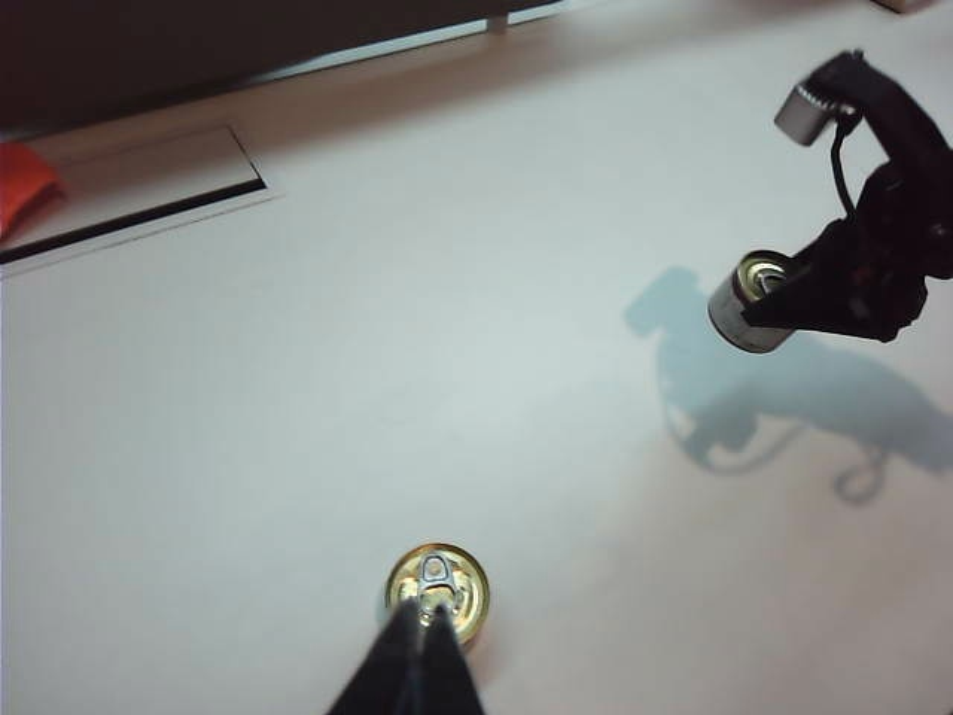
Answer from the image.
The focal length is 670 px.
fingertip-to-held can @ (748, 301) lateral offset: 159mm right
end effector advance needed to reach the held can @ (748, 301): 303mm
